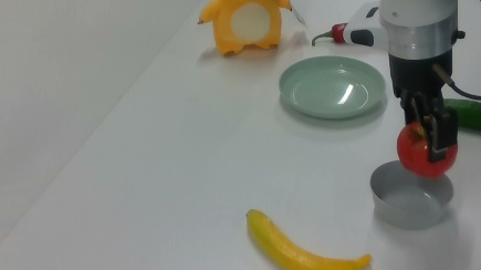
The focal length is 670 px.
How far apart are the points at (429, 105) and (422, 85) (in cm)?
3.1
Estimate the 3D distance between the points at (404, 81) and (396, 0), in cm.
11.9
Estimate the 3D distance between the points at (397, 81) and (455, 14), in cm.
11.1
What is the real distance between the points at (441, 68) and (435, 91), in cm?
3.3
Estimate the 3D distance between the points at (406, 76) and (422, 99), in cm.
4.4
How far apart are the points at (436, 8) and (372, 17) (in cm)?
8.8
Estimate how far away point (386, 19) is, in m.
0.78
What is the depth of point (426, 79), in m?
0.81
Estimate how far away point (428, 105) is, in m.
0.84
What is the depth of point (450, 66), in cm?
82.3
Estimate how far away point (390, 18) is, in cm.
77.4
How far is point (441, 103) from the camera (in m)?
0.84
